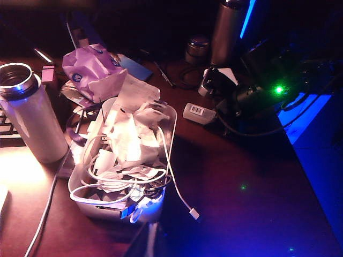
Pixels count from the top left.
how far r the fingers from the box located at (x=173, y=121)
Use cm. Round it.
Answer: 41 cm
